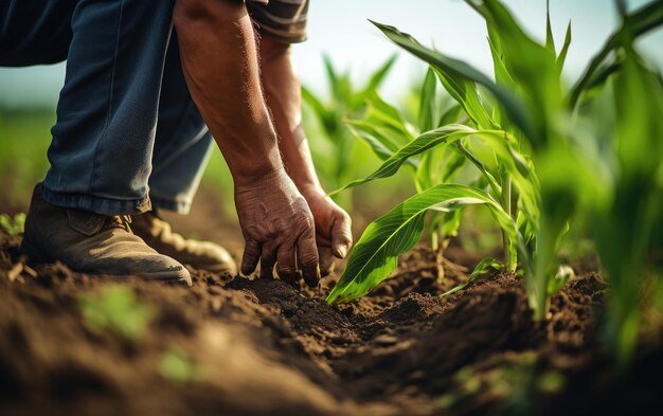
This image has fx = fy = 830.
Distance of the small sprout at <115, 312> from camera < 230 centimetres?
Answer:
Yep
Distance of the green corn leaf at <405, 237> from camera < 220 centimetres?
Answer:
Yep
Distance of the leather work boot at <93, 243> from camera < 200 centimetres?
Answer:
Yep
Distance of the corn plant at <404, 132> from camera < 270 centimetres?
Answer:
Yep
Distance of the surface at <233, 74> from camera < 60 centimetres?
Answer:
Nope
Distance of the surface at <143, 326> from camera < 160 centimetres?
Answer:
Yep
